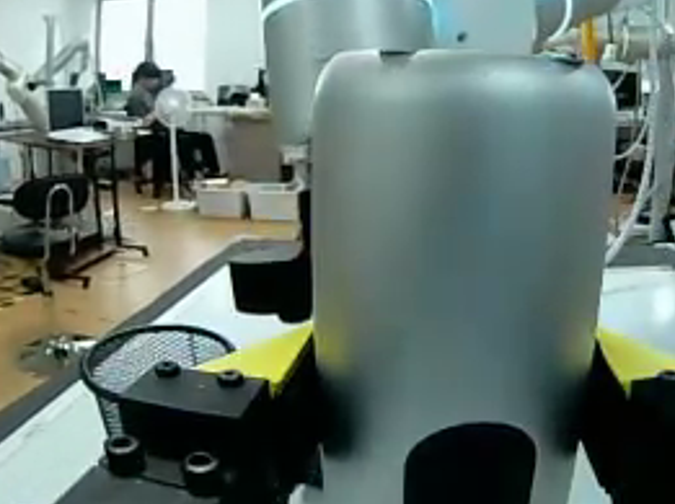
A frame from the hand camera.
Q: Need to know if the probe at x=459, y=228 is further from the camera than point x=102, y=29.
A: No
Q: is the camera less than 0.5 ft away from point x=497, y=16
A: No
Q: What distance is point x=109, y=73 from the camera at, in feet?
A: ~19.2 ft
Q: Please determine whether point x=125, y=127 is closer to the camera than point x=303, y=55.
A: No
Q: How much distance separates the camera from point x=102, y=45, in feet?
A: ~19.0 ft
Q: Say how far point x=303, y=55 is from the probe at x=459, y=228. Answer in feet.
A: ~0.7 ft
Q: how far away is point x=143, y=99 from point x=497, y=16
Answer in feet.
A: ~17.0 ft
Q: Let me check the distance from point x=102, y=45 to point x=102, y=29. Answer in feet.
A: ~0.6 ft
